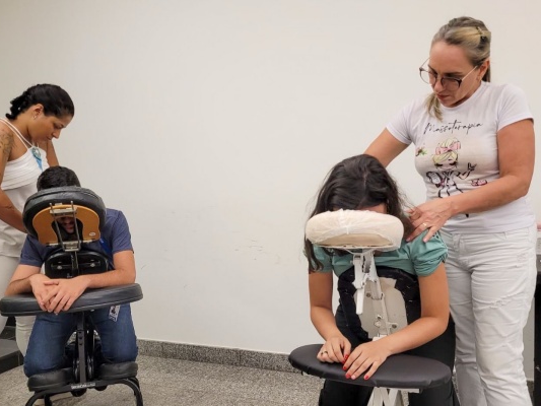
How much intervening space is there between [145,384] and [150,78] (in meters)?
1.49

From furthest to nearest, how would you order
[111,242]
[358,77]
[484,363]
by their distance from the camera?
[358,77] > [111,242] > [484,363]

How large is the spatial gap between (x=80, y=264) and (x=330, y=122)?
1.25 meters

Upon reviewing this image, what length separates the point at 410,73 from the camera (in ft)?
7.45

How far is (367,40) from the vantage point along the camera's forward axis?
2.31 m

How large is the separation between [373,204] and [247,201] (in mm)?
1418

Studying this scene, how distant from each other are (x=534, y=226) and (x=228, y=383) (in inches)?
61.4

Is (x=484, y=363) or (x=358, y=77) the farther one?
(x=358, y=77)

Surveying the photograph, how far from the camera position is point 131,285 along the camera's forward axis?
1.61 meters

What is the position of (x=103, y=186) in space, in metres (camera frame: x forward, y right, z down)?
(2.90, -0.90, -0.09)

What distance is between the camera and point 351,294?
52.0 inches

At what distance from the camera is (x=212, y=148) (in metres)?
2.64

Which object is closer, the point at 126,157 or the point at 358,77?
the point at 358,77

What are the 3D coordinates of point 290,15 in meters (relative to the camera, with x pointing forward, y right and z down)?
(2.43, 0.09, -0.84)

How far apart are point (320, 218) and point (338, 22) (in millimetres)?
1501

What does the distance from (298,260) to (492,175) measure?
1.25 metres

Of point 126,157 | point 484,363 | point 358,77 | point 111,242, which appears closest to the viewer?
point 484,363

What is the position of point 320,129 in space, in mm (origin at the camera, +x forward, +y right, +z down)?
(2431, 222, -329)

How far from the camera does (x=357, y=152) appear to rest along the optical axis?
7.85 feet

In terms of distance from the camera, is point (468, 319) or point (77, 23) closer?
point (468, 319)

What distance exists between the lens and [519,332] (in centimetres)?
138

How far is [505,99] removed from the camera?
4.47ft

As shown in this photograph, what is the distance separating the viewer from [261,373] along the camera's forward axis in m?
2.57
